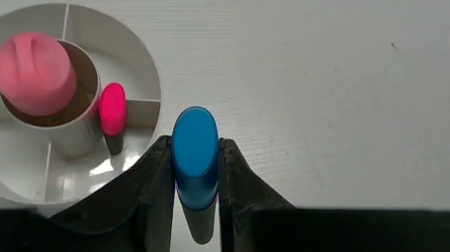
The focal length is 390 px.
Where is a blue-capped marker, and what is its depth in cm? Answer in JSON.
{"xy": [195, 133], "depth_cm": 13.2}
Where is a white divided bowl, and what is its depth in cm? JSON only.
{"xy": [13, 163], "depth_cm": 31.9}
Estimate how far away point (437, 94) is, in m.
0.45
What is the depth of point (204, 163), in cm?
12.8
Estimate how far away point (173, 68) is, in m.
0.40
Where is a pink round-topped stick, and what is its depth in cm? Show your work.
Pixel: (114, 95)
Opposite edges: (100, 119), (126, 119)
Apparent size = 126 - 100 = 26 px
True size: about 1.6 cm
Distance = focal length * true size / apparent size = 390 * 1.6 / 26 = 24.0 cm
